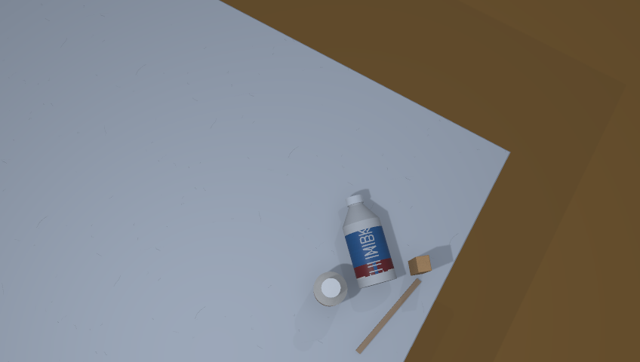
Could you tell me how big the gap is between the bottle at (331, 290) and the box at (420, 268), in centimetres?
Approximately 11.5 cm.
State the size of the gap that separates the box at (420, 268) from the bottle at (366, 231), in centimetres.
Approximately 2.8 cm.
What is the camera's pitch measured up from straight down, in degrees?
Approximately 12°.
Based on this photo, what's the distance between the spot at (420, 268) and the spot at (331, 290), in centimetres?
Approximately 14.7 cm.
